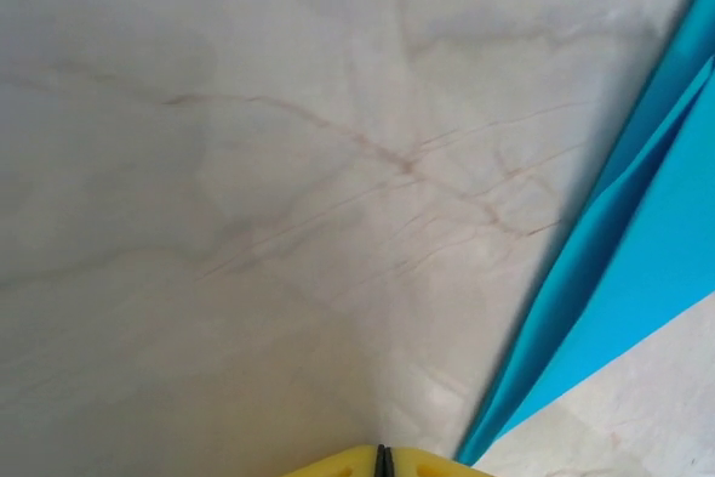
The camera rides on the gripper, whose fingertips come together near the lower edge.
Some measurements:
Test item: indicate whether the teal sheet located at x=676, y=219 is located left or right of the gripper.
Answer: Right.
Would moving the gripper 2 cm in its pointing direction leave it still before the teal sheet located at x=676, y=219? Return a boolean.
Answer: True
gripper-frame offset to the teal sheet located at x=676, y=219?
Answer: Right 7.3 cm, then up 3.7 cm, then forward 4.6 cm.
